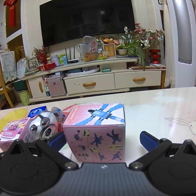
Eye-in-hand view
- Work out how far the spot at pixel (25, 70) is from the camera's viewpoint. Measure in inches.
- around 47.9 inches
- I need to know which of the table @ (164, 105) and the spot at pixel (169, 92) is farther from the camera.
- the spot at pixel (169, 92)
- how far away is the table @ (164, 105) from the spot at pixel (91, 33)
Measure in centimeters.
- around 114.6 centimeters
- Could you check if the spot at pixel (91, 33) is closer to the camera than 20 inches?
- no
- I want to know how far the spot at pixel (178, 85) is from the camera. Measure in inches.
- around 36.6 inches
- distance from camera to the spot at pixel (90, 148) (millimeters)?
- around 112 millimeters
